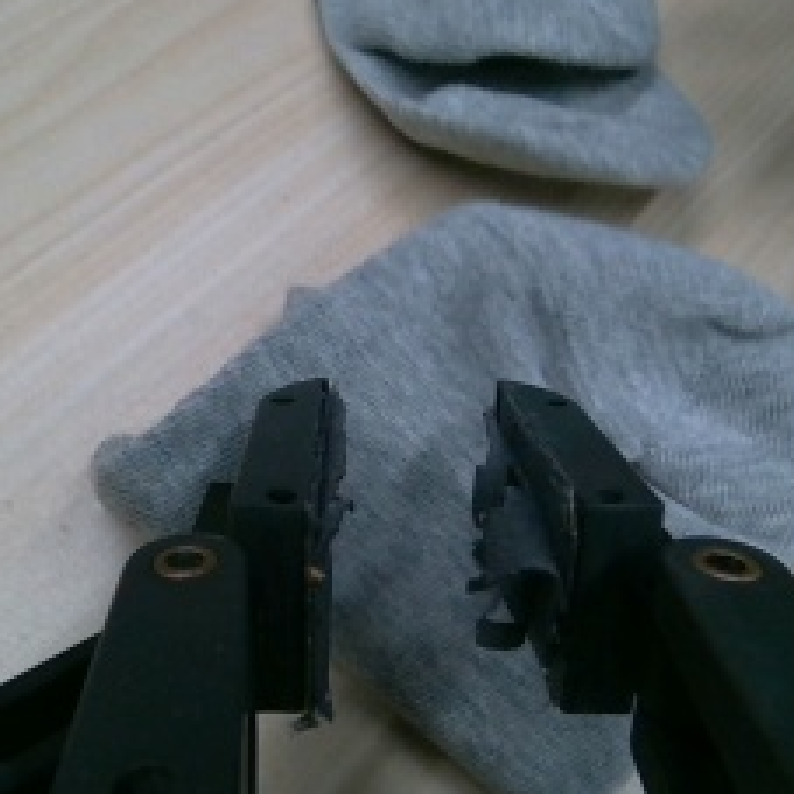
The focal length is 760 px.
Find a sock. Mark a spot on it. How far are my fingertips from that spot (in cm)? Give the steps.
Where the fingertips would meet: pixel (418, 453), depth ≈ 11.2 cm
Sock: pixel (512, 78), depth ≈ 15.5 cm
Forward = object depth - fingertip depth = 15.5 - 11.2 = 4.3 cm
Right of the fingertips ≈ 2.3 cm
Down from the fingertips ≈ -7.4 cm
Total distance = √(forward² + right² + down²) = √(4.3² + 2.3² + (-7.4)²) = 8.9 cm
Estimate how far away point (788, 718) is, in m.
0.05
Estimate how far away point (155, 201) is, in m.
0.15
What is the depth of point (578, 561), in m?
0.07
